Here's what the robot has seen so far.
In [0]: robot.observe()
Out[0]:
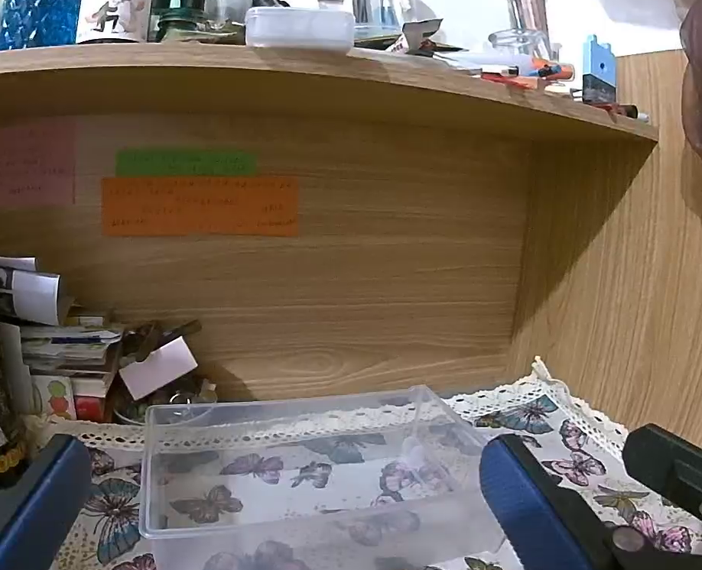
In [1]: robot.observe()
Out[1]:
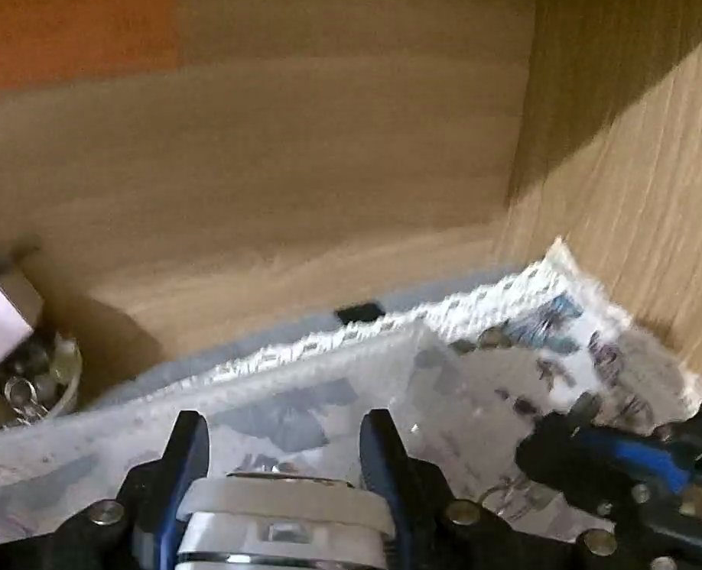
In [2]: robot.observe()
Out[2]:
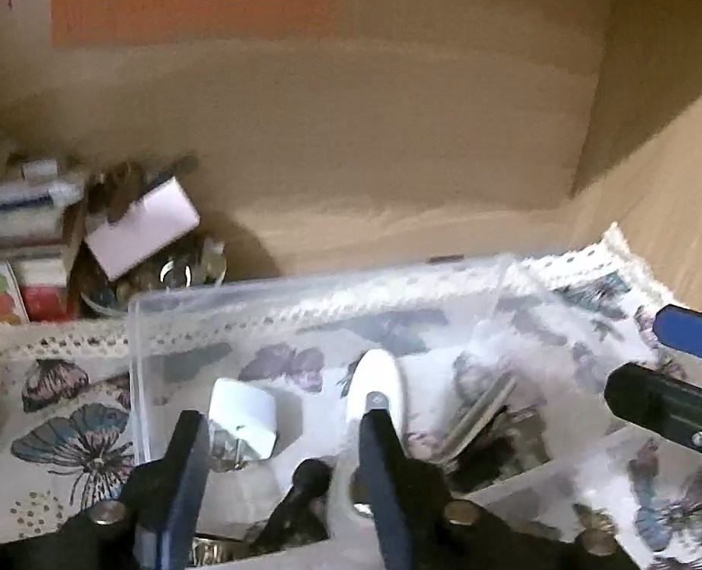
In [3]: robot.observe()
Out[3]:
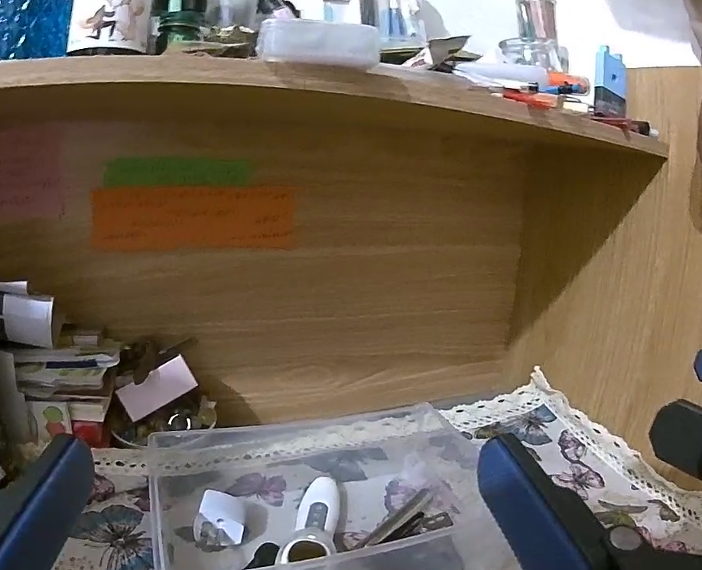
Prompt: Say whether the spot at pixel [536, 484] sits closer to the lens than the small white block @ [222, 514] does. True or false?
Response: True

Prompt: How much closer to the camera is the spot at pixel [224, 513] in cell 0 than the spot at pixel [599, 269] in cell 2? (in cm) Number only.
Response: 12.4

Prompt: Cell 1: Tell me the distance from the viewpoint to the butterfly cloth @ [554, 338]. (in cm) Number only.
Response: 38.0

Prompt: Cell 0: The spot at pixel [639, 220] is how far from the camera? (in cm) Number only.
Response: 43.2

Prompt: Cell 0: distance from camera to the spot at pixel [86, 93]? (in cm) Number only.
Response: 29.7

